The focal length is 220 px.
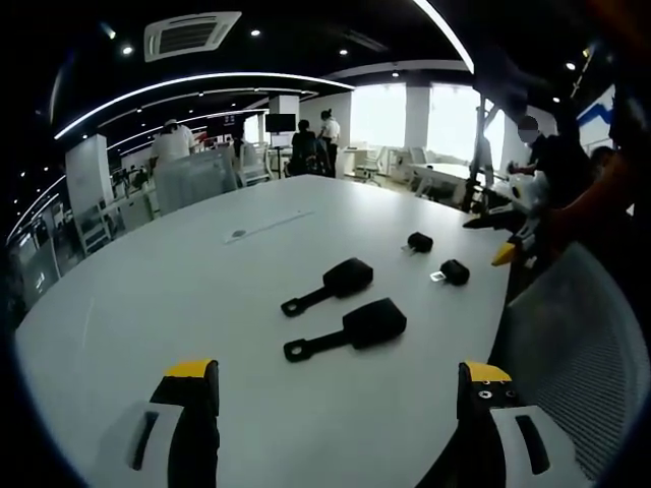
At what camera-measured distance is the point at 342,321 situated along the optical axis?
296 millimetres

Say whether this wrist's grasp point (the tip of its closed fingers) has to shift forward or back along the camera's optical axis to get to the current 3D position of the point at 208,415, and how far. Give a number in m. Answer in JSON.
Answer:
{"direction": "back", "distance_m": 0.060}

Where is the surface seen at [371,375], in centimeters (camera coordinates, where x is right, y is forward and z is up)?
(4.0, 22.4, -13.5)

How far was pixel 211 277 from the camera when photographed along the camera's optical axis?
0.380m

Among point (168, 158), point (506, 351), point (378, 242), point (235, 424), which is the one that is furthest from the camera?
point (168, 158)

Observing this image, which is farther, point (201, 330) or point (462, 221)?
point (462, 221)

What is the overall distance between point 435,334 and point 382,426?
5.89 inches

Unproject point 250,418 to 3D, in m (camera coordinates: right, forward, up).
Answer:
(-0.093, 0.172, -0.169)

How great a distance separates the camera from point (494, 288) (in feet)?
1.130

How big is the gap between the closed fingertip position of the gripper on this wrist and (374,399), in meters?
0.130

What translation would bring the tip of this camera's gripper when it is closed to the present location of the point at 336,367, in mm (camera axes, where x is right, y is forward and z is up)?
(-5, 120, -69)

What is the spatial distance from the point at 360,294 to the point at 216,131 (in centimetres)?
412.2

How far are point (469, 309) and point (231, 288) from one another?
1.360 feet

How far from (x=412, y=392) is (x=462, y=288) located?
232mm

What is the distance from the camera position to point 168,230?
0.605 m

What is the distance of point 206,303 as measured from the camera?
12.49 inches

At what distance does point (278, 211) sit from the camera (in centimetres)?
67.9

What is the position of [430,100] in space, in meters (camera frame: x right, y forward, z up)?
(1.940, 3.273, 3.329)

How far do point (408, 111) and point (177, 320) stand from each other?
201.74 inches

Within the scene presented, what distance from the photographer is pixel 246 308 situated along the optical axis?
1.030ft

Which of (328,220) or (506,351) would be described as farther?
(328,220)

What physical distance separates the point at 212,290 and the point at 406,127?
16.195 feet

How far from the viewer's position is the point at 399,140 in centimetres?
413.8

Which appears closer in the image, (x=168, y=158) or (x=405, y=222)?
(x=405, y=222)

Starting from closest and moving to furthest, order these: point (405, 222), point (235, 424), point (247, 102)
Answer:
point (235, 424), point (405, 222), point (247, 102)

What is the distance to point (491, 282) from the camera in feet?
1.186

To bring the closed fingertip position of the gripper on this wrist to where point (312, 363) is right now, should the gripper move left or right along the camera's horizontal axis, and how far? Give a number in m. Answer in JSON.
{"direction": "left", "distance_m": 0.033}
